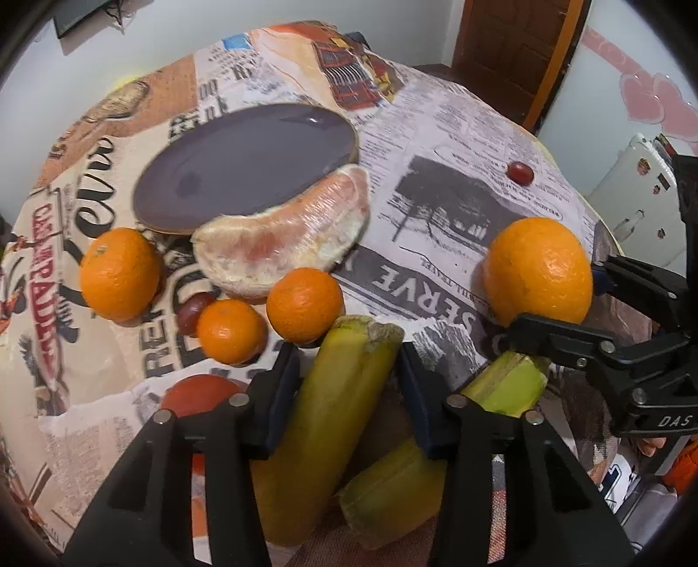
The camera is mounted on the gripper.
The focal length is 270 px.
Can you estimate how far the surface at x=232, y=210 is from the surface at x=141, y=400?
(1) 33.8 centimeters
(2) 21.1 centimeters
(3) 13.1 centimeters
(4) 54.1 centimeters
3
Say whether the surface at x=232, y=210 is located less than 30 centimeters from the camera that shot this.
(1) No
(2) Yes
2
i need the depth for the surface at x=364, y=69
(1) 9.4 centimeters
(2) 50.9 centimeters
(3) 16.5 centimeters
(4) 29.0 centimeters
4
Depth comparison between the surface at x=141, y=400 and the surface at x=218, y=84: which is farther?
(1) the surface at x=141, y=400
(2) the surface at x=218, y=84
2
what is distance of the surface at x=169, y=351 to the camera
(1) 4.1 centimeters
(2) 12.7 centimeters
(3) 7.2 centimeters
2
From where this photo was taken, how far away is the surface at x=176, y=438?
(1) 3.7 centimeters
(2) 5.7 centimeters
2
